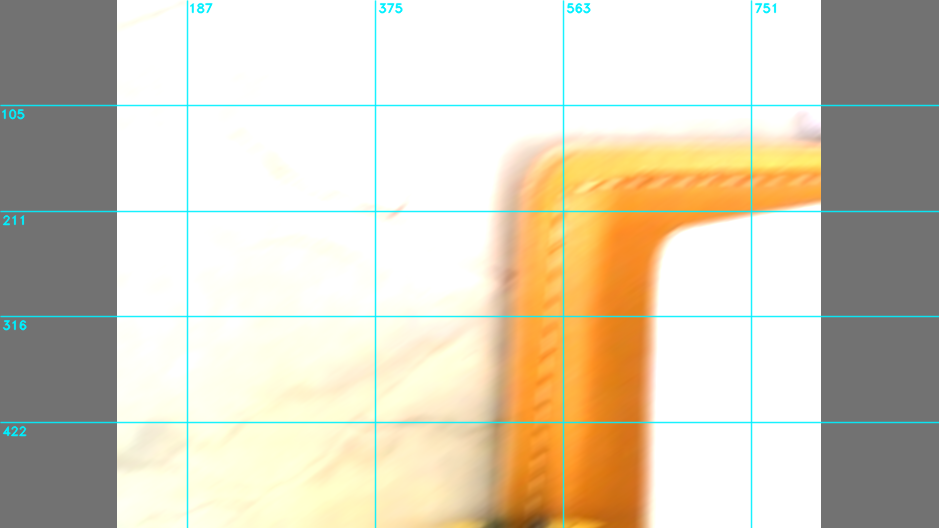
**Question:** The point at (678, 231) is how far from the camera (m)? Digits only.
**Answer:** 0.08

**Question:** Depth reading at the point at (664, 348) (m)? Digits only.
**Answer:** 0.09

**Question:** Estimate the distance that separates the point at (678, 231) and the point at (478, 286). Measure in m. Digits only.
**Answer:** 0.02

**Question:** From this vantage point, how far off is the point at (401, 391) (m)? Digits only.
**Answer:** 0.08

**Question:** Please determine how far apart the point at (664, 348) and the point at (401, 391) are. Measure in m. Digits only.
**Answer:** 0.03

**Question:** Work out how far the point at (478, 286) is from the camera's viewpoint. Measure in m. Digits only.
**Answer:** 0.08

